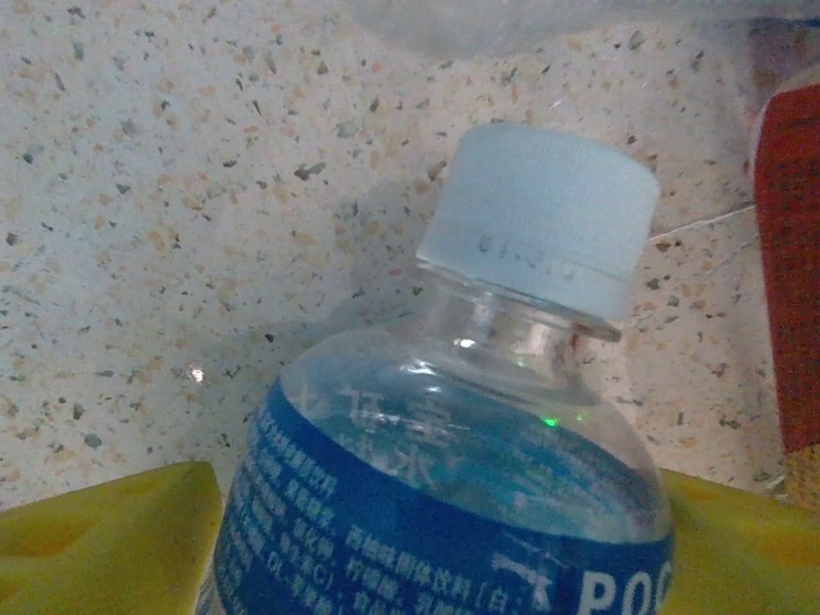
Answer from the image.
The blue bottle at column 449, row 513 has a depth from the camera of 5 cm.
